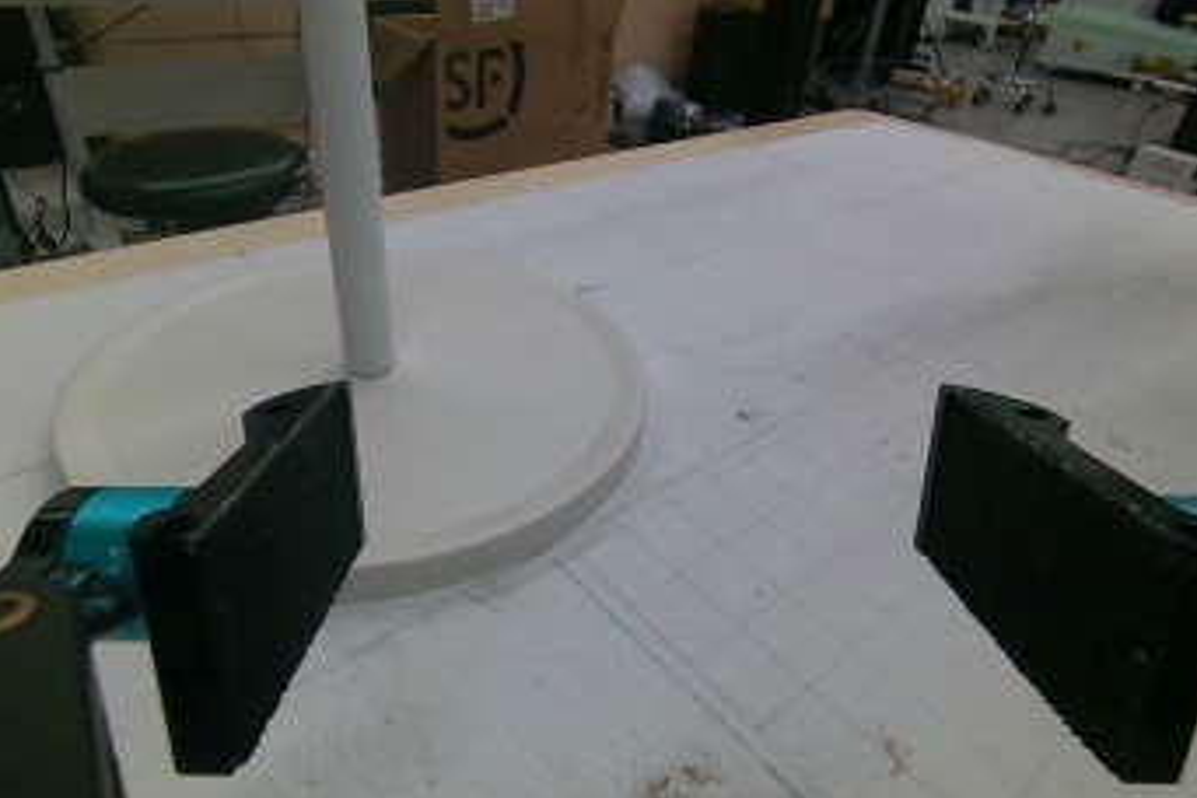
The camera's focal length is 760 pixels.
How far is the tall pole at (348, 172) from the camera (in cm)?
24.5
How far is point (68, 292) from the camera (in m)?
0.357
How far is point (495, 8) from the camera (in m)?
1.525
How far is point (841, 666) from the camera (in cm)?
20.0
